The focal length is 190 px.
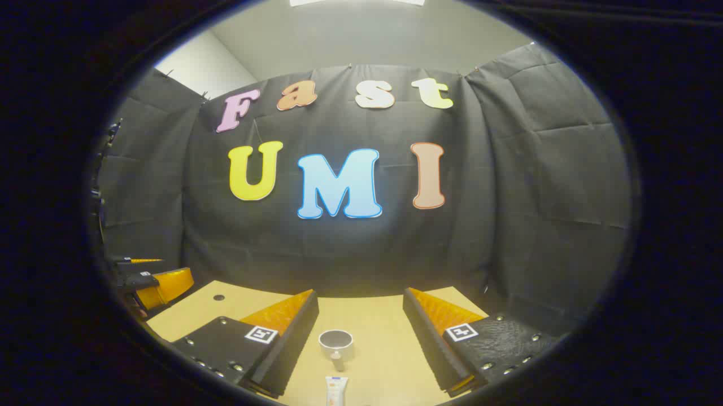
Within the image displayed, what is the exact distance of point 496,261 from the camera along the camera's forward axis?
0.65 m

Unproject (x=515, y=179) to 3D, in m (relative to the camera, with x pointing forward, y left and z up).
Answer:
(0.592, -0.689, 0.144)

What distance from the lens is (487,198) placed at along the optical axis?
712mm

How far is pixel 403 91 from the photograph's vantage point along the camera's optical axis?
77.4 centimetres

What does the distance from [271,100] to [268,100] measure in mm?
29

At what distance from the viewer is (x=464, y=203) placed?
2.438 ft

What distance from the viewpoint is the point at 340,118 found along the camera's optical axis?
2.488ft

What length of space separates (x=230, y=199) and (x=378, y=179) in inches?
28.62

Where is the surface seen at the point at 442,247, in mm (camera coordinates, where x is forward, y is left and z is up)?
(759, -367, -206)

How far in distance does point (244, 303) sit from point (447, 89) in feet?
5.11

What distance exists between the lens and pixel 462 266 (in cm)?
74.2

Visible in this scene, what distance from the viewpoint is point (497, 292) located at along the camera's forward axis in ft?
1.89

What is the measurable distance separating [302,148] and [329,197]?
28.9cm

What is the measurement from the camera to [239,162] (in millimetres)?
735

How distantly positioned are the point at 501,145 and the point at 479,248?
0.59 meters

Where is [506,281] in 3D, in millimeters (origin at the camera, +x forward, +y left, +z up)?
(544, -633, -370)

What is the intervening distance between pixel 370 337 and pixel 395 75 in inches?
53.74

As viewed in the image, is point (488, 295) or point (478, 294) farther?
point (478, 294)

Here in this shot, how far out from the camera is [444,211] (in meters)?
0.76
